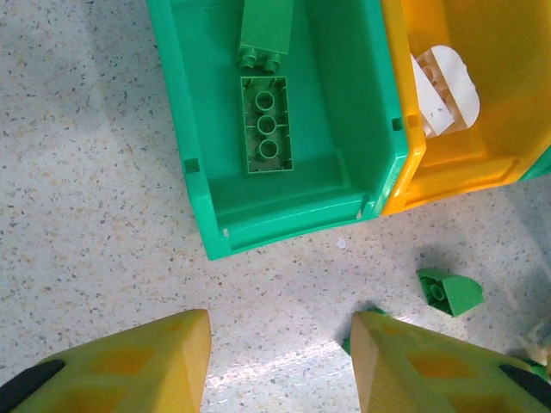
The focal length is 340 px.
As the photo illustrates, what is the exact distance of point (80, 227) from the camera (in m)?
0.221

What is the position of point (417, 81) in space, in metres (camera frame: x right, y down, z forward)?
(0.100, -0.087, 0.233)

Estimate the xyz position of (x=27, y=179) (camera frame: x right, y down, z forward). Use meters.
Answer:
(-0.160, -0.017, 0.214)

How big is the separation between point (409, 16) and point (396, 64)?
12.2cm

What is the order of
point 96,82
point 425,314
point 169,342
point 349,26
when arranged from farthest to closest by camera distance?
point 425,314
point 96,82
point 349,26
point 169,342

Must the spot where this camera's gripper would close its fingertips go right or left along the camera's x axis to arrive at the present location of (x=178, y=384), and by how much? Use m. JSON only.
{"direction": "left", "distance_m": 0.021}

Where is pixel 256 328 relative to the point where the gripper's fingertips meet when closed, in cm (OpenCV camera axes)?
(-1.5, 5.7, 15.5)

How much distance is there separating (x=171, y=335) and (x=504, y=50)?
0.281m

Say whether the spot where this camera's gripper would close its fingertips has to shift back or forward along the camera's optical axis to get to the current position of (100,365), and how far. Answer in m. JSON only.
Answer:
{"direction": "back", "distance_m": 0.029}

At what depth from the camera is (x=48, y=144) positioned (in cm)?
21.6

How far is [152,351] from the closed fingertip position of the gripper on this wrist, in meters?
0.037

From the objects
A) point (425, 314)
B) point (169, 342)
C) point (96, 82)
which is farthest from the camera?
point (425, 314)

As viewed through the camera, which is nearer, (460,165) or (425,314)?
(460,165)

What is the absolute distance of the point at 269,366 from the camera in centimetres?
25.1

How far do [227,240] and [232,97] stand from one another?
0.104 meters

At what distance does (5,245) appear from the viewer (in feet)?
0.695

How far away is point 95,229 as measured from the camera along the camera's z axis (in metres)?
0.223

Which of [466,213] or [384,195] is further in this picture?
[466,213]

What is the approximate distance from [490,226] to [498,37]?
0.152 metres

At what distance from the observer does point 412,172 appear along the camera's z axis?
20.0 cm

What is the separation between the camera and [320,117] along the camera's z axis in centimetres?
25.0

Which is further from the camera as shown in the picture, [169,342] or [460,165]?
[460,165]

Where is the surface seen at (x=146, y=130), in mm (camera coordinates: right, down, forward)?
(-88, -52, 229)

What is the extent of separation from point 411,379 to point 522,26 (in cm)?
26.1

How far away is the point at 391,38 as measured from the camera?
0.180 metres

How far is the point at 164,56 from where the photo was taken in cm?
15.5
